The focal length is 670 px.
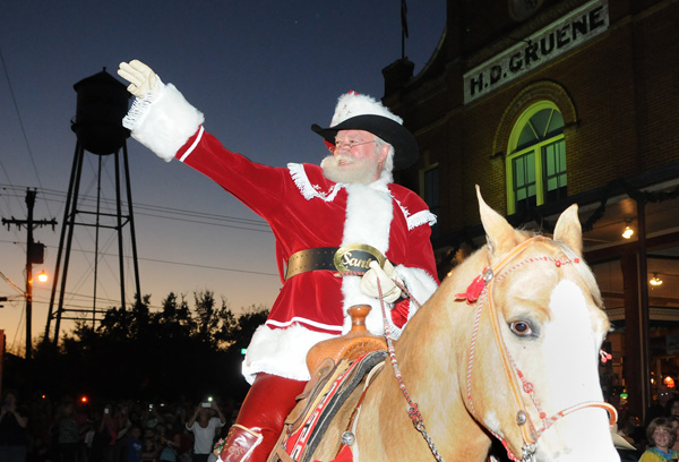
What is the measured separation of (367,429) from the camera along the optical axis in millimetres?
2496

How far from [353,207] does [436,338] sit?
1.28m

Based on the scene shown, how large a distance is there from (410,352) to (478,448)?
0.41 m

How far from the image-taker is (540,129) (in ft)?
51.2

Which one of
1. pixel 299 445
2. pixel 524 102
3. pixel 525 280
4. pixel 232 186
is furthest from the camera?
pixel 524 102

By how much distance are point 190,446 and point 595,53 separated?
12.3 m

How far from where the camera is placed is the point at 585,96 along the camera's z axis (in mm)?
14242

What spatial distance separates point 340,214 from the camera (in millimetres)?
3457

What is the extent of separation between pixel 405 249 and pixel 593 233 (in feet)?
38.3

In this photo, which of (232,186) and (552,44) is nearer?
(232,186)

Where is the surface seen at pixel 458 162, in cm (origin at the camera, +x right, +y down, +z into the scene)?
(317, -182, 1775)

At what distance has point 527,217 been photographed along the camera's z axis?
1296cm

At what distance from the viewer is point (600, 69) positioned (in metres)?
14.0

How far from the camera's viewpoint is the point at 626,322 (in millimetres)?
13266

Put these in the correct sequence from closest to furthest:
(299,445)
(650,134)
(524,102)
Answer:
1. (299,445)
2. (650,134)
3. (524,102)

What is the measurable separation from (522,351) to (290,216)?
1.83 metres

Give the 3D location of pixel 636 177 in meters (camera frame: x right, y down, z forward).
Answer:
(5.09, -0.92, 11.45)

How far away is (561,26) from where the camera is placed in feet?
48.9

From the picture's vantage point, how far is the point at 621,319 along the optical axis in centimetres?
1527

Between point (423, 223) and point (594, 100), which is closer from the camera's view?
point (423, 223)

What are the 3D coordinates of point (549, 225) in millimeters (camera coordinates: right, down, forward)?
(3943, -96, 12547)

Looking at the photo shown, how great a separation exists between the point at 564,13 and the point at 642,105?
9.96 ft

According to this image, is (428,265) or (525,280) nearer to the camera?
(525,280)
